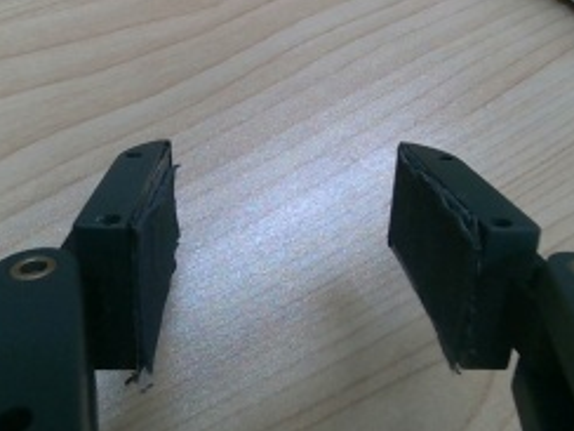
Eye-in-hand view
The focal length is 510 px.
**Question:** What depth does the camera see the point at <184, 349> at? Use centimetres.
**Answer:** 10.9cm.

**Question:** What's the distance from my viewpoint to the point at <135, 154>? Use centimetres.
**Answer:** 9.4cm.

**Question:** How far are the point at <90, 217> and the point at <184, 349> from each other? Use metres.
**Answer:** 0.045m.

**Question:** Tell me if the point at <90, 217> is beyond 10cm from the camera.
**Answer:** No.

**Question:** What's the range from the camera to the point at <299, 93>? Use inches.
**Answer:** 5.7in.

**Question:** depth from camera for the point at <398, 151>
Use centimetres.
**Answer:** 10.4cm.

